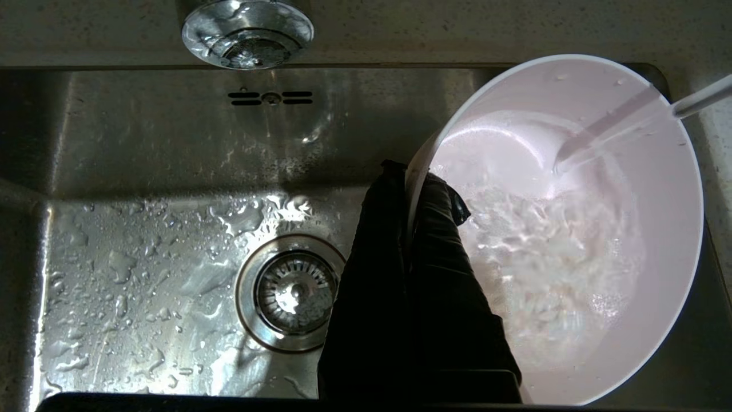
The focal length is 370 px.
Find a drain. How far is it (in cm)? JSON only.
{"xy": [293, 268], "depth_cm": 38.8}
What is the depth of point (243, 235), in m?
0.39
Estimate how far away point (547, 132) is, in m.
0.17
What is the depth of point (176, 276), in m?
0.37
